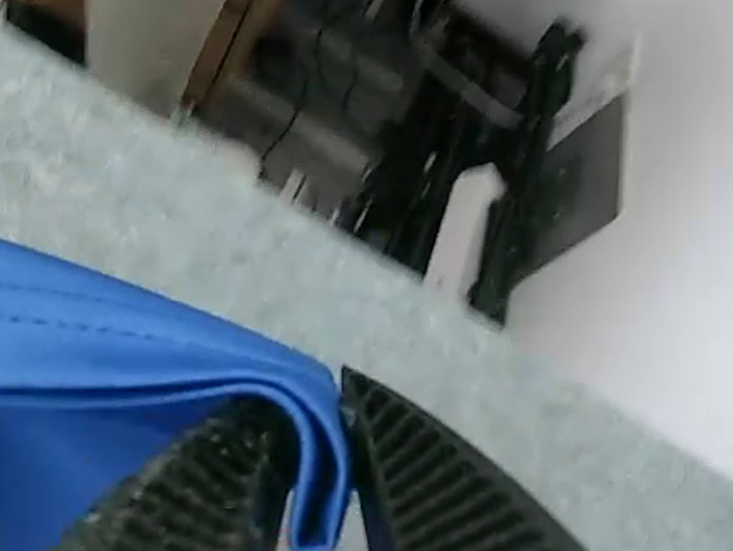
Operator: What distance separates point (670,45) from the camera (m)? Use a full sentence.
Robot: Along the camera's viewing axis, point (670,45) is 0.910 metres out.
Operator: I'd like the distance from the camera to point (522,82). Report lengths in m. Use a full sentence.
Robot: Measured from the camera, point (522,82) is 1.093 metres away.
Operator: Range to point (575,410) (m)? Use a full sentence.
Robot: The picture puts point (575,410) at a depth of 0.418 metres.
